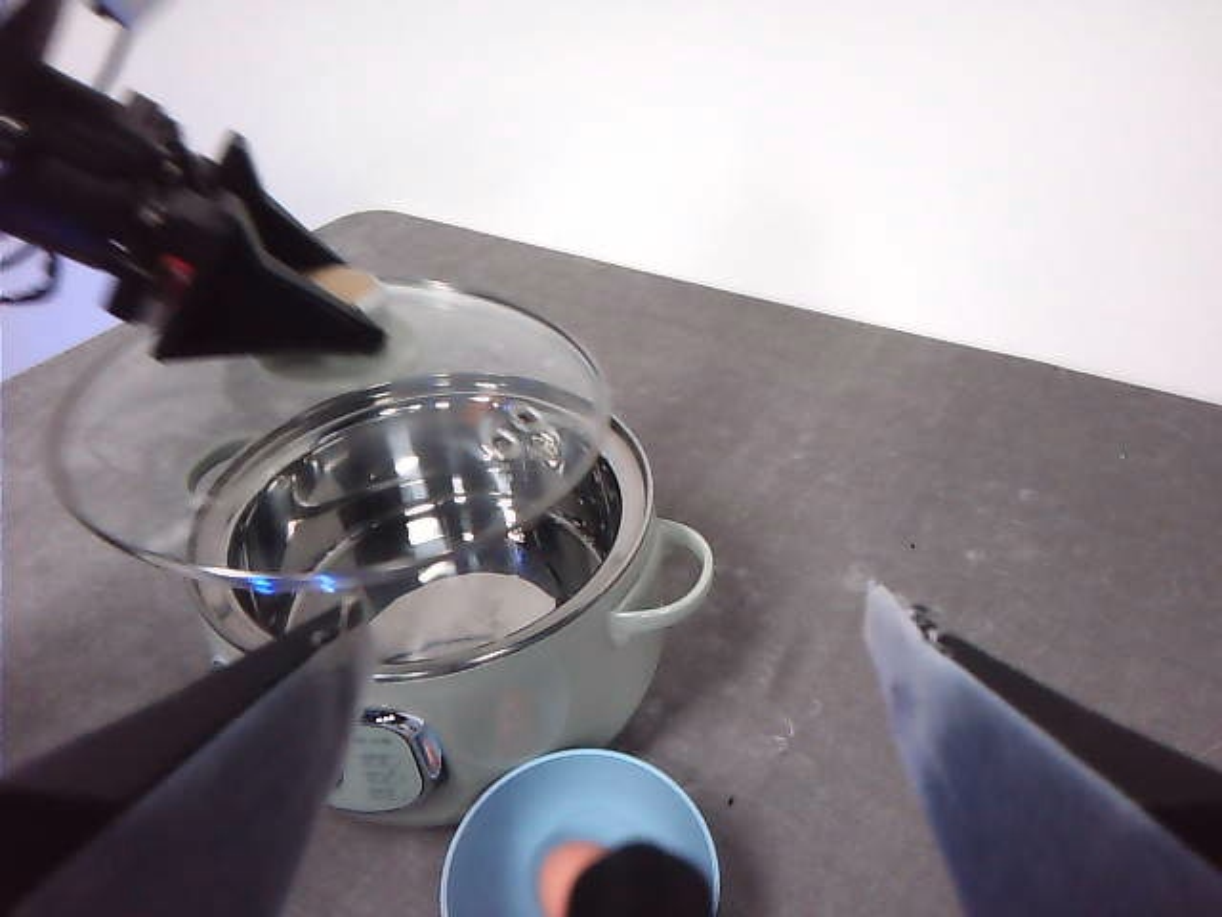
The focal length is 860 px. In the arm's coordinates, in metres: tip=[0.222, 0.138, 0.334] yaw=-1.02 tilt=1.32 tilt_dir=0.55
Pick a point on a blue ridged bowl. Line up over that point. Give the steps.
Blue ridged bowl: pixel (583, 830)
Where the gripper would land: below the image
Error right in the image ≈ -0.014 m
Error up in the image ≈ 0.145 m
Image right, in the arm's axes = (cos(yaw), sin(yaw)) = (cos(-1.02), sin(-1.02)) = (0.523, -0.852)
Image up, in the arm's axes = (-sin(yaw), cos(yaw)) = (0.852, 0.523)
Move = error right * image right + error up * image up = -0.014 * (0.523, -0.852) + 0.145 * (0.852, 0.523) = (0.116, 0.088) m
Goal = tip + move = (0.222, 0.138) + (0.116, 0.088) = (0.338, 0.226) m
Length of the move = sqrt(0.116^2 + 0.088^2) = 0.146 m
Lined up before the move (within 0.02 m)? 0.146 >= 0.02, so no
